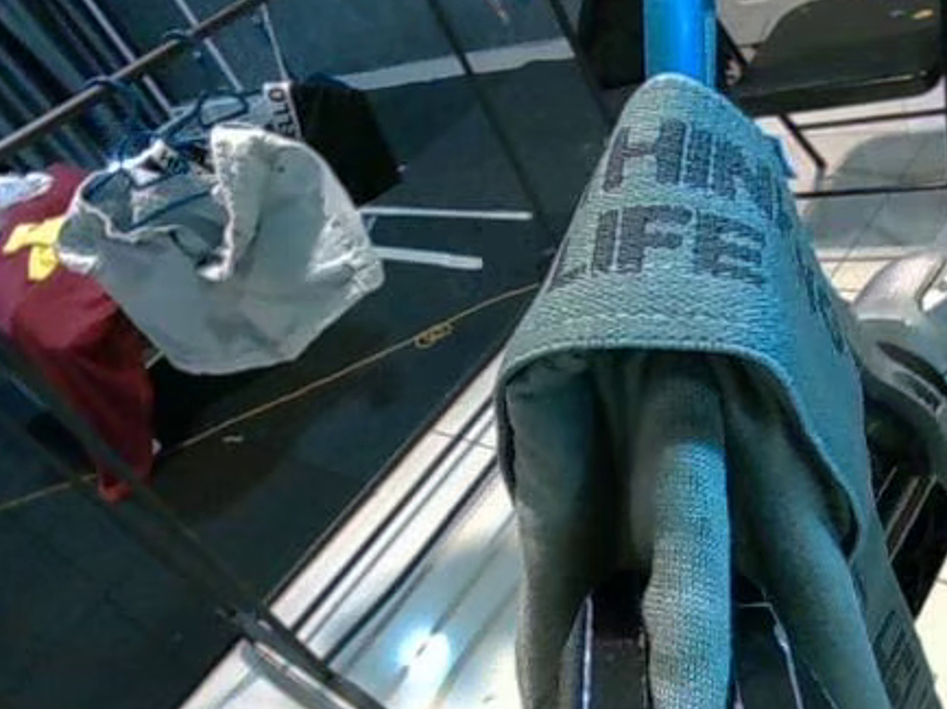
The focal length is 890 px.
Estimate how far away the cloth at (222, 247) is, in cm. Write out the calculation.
Actual size ≈ 25.1 cm
Edges: (164, 178), (304, 345)
Size in the image = √((304 − 164)² + (345 − 178)²) = 218 px
Distance = focal length × actual size / size in the image = 890 × 25.1 / 218 = 102.5 cm
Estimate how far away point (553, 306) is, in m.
0.091
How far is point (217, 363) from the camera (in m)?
1.167
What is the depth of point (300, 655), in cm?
126.1
